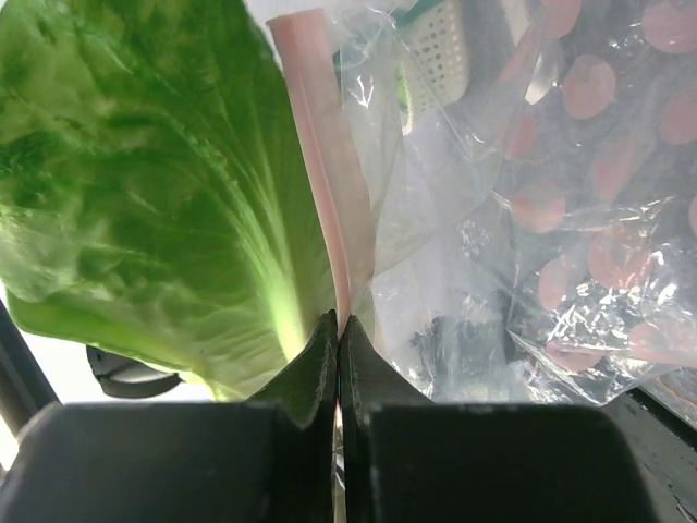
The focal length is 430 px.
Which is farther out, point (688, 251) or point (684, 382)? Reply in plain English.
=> Point (684, 382).
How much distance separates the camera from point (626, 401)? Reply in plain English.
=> 37 centimeters.
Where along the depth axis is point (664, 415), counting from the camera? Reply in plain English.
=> Close to 33 centimeters.
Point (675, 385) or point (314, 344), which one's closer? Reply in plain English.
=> Point (314, 344) is closest.
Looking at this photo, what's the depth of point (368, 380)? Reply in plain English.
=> Its depth is about 9 centimeters.
